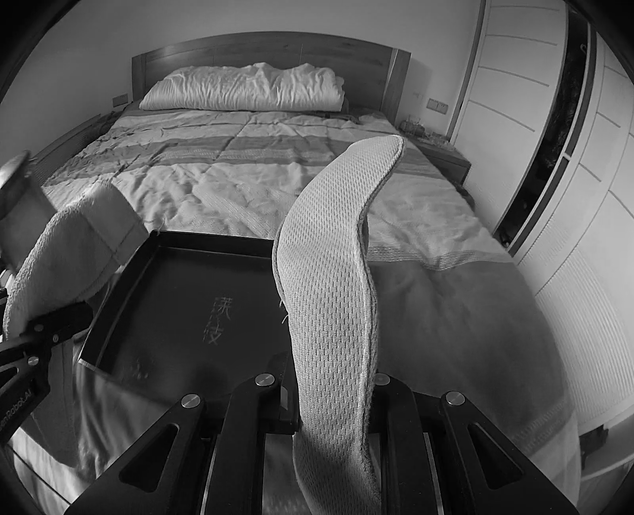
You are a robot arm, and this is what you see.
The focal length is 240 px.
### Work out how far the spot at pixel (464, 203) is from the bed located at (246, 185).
approx. 52.3 cm

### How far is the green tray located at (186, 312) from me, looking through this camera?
approx. 25.5 cm

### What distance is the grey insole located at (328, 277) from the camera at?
approx. 9.2 cm

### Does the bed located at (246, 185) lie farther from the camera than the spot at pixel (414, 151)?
no

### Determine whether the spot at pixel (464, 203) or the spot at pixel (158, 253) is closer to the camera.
the spot at pixel (158, 253)

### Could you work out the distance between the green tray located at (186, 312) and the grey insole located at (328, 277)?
approx. 23.3 cm

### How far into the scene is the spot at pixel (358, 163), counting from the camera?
approx. 11.0 cm

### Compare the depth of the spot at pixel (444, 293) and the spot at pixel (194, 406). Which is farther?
the spot at pixel (444, 293)

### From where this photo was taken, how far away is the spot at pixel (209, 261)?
approx. 31.0 cm

